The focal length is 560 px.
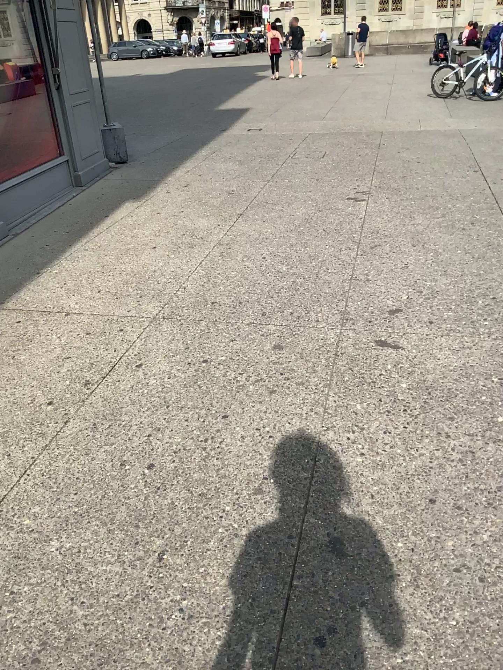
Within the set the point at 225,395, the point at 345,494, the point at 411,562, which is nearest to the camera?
the point at 411,562

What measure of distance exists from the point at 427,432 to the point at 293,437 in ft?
1.80

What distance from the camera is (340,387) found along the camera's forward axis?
8.58 feet

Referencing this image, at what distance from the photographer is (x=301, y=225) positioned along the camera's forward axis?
4762 millimetres

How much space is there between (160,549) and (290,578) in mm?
446

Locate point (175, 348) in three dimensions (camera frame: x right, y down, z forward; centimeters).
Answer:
(-41, 11, 304)

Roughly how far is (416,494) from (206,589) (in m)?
0.81

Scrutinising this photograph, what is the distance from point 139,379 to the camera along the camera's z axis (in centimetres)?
278

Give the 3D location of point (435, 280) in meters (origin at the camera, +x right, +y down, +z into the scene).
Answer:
(1.20, -0.31, 3.62)

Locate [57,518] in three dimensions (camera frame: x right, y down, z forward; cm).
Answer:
(-69, 68, 200)

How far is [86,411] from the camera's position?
2574 mm

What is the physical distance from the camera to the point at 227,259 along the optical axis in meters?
4.19

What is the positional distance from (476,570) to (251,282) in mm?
2428

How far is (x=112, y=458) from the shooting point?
2.27 metres

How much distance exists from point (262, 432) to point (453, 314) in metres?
1.47

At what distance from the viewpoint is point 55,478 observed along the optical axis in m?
2.18

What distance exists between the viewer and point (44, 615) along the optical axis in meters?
1.67

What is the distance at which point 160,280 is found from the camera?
3.91m

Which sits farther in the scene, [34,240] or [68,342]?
[34,240]

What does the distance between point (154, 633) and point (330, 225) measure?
3.69 metres

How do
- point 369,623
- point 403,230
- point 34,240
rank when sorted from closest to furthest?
1. point 369,623
2. point 403,230
3. point 34,240

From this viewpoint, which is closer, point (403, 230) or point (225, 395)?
point (225, 395)
